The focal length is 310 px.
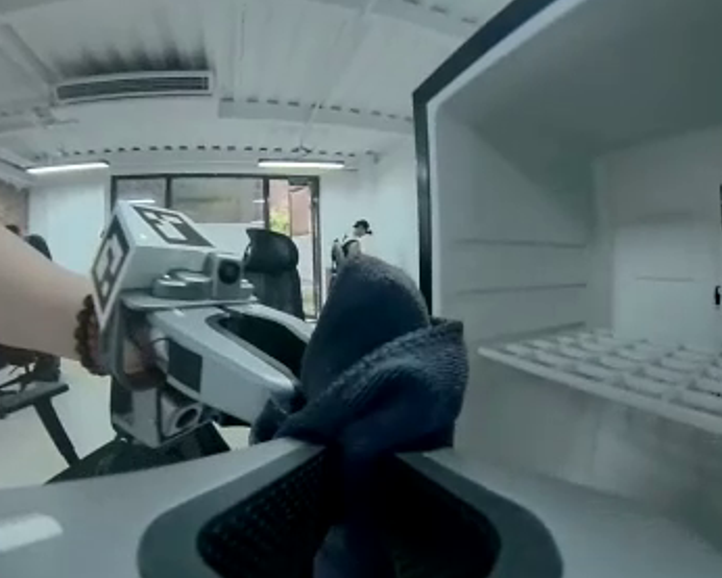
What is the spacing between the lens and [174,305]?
0.554ft

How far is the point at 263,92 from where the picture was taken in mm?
2962

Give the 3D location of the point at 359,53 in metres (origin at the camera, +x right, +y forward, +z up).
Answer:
(-0.007, 2.369, 2.060)

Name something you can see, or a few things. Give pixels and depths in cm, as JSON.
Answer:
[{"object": "cloth", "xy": [374, 382], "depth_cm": 9.5}]

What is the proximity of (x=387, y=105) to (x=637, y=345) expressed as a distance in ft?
12.432

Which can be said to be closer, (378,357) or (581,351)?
(378,357)

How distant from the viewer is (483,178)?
0.776 feet

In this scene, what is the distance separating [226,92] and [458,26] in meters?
2.360

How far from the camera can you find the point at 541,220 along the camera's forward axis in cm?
25.9

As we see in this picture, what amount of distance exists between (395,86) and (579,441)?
3481mm

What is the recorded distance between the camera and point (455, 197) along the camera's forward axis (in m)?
0.231

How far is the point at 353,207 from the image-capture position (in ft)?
15.142

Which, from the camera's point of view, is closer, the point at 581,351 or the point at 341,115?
the point at 581,351

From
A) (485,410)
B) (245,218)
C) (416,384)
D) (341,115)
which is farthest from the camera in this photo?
(245,218)

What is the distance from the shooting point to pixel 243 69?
98.01 inches

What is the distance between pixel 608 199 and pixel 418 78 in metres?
3.195

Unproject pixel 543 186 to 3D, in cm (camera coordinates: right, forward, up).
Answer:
(16.7, 25.7, 9.3)

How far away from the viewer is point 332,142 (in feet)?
13.827
